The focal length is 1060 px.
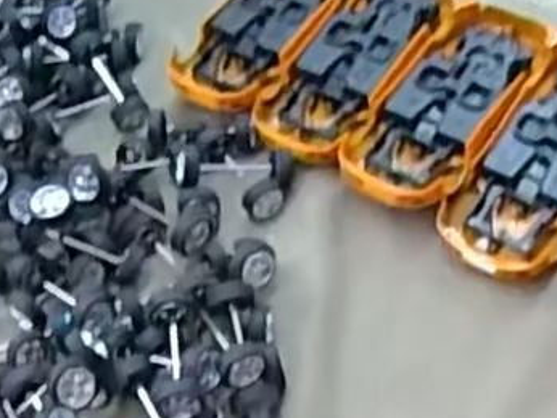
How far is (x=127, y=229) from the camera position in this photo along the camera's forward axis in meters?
0.485

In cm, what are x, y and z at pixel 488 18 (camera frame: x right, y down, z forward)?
(10.6, -9.6, 54.6)

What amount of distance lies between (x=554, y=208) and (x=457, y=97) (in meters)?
0.072

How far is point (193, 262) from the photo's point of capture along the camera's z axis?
1.551ft

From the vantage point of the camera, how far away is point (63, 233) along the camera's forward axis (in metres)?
0.469

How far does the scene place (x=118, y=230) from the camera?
1.589 feet

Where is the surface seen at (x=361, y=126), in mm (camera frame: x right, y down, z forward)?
(40, -40, 513)

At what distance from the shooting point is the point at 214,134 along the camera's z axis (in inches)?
20.37

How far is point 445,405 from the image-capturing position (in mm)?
429

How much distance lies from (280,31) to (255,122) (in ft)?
0.184

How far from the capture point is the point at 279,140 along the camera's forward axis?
0.522m

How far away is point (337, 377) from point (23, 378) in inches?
5.09

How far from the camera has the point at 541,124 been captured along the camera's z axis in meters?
0.489

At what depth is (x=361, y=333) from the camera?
0.454 meters

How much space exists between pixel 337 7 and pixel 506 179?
134mm

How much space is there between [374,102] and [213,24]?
0.100 metres

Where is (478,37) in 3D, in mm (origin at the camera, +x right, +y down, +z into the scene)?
(100, -85, 537)
